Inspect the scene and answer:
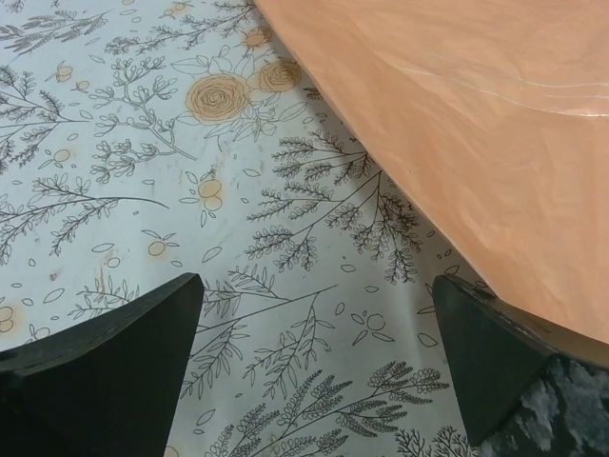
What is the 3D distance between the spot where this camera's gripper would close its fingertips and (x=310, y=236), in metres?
0.060

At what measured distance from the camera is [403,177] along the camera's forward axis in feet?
0.691

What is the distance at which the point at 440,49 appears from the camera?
0.256 meters

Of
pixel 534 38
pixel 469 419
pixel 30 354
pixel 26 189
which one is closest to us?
pixel 30 354

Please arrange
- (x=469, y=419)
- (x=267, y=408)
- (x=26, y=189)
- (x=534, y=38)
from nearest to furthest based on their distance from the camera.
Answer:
(x=469, y=419) < (x=267, y=408) < (x=26, y=189) < (x=534, y=38)

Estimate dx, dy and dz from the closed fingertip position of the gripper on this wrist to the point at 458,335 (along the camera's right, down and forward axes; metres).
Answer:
(0.042, 0.013, -0.026)

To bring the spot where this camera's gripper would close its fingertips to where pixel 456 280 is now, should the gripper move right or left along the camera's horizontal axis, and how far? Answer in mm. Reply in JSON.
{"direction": "right", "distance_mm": 45}

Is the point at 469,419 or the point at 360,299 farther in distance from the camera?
the point at 360,299

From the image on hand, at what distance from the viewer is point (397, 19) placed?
0.263 m

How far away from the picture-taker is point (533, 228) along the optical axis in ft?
0.659

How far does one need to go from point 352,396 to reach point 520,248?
10.7 cm

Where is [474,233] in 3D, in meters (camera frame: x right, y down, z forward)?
(0.083, 0.003, 0.198)

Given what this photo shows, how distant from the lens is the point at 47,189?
231 mm

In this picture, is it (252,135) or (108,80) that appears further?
(108,80)

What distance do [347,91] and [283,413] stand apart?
17.3cm

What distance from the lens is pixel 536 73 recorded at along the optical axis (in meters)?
0.244

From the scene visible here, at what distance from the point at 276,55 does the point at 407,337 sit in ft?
0.627

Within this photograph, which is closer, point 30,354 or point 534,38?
point 30,354

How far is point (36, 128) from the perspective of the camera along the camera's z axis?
25.2cm

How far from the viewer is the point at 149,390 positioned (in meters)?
0.109

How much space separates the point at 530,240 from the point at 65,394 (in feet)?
0.654

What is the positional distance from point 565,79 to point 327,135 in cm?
14.9

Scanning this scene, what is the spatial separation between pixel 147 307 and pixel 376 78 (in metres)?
0.191

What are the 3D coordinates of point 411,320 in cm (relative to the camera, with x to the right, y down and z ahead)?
(4.9, 4.2, 18.5)

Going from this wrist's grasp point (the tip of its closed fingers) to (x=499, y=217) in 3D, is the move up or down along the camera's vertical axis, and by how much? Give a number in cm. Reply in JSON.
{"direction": "up", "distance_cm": 2.6}

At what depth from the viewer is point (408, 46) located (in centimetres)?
25.7

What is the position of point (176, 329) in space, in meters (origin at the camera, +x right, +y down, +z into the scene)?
(-0.039, 0.031, 0.127)
